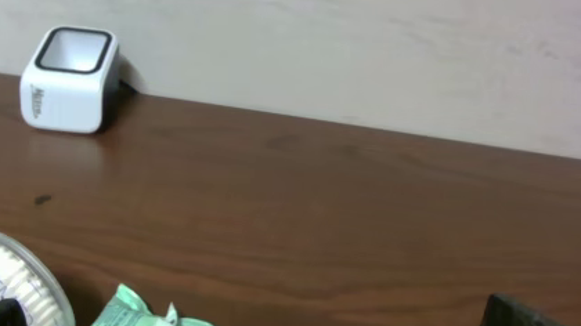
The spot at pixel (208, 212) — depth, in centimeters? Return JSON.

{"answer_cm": 40.2}

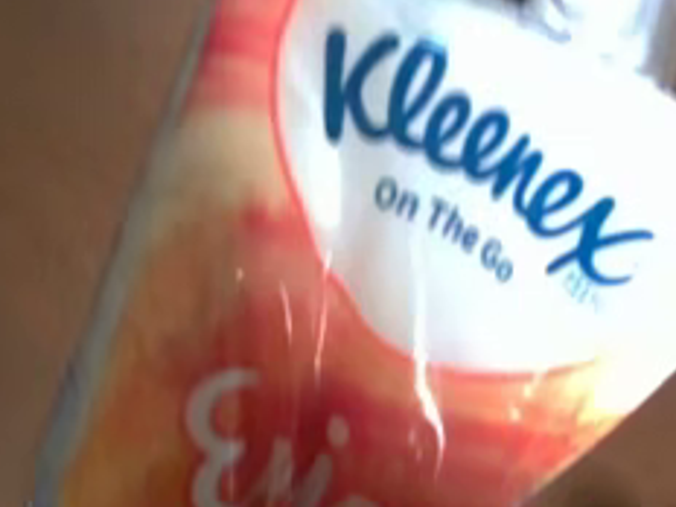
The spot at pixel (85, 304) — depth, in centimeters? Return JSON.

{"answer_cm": 43.8}

